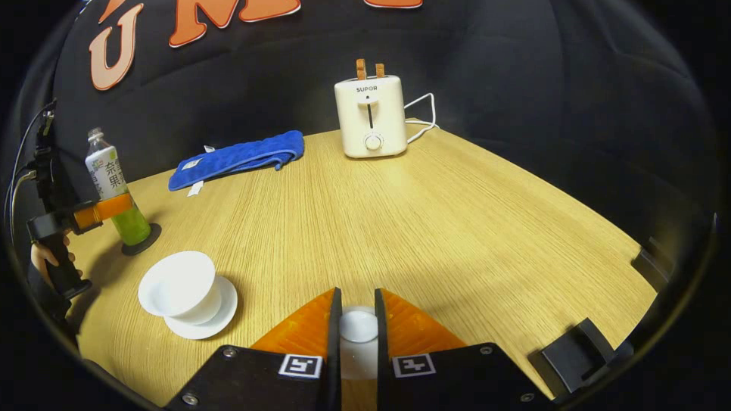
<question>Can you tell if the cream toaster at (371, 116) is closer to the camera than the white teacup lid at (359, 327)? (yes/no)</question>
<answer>No</answer>
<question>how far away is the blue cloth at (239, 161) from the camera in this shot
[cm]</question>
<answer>49 cm</answer>
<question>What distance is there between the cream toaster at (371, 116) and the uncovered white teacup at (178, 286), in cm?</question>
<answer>42 cm</answer>
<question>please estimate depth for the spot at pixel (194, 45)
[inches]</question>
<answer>15 in</answer>
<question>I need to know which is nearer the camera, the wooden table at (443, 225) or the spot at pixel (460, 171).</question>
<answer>The wooden table at (443, 225)</answer>
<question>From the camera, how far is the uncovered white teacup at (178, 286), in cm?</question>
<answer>14 cm</answer>
